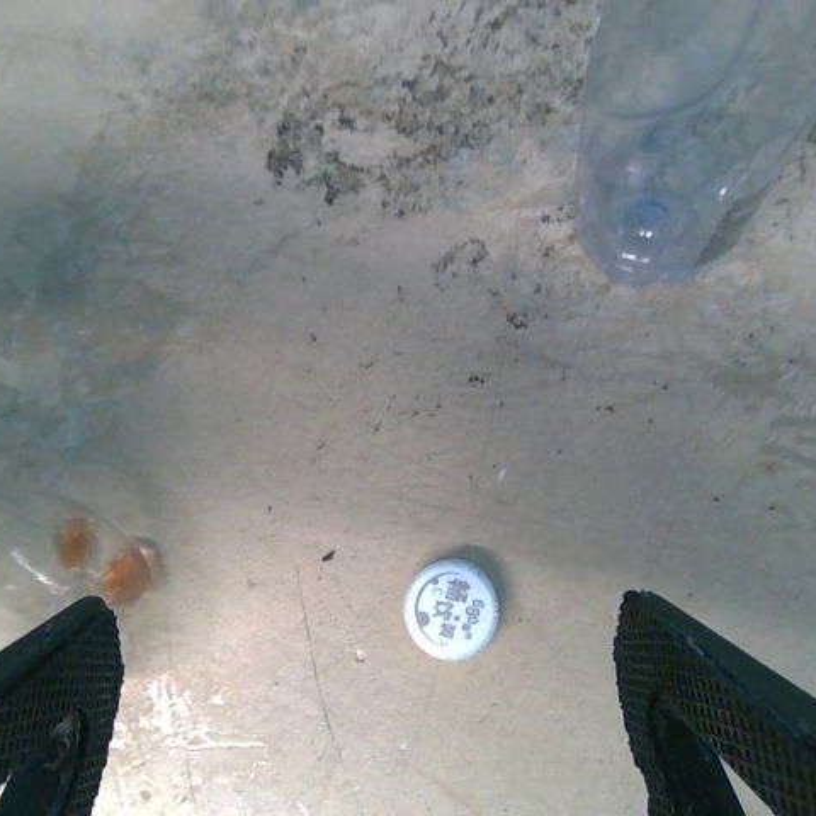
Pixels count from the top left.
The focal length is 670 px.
the small white cap forward distance from tips along the gripper's pointing direction (m): 0.08
side offset from the jaws to the small white cap (m): 0.03 right
